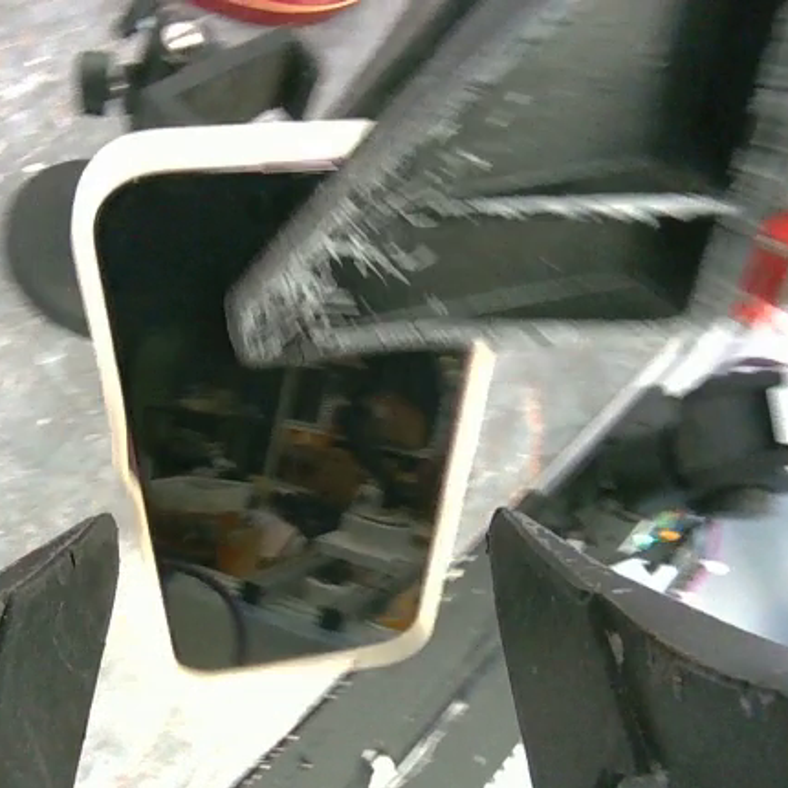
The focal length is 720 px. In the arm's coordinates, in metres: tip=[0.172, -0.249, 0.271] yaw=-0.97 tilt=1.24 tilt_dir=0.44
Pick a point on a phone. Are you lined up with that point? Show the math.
Phone: pixel (266, 477)
Going straight down, the gripper lands at: (261, 552)
Offset right in the picture: about -0.005 m
Offset up in the picture: about 0.014 m
Picture right, in the arm's axes = (cos(yaw), sin(yaw)) = (cos(-0.97), sin(-0.97)) = (0.565, -0.825)
Picture up, in the arm's axes = (-sin(yaw), cos(yaw)) = (0.825, 0.565)
Move = offset right * picture right + offset up * picture up = -0.005 * (0.565, -0.825) + 0.014 * (0.825, 0.565) = (0.009, 0.012) m
Goal = tip + move = (0.172, -0.249) + (0.009, 0.012) = (0.181, -0.237) m
Length of the move = sqrt(0.009^2 + 0.012^2) = 0.015 m
Lined up (within 0.02 m)? 0.015 < 0.02, so yes
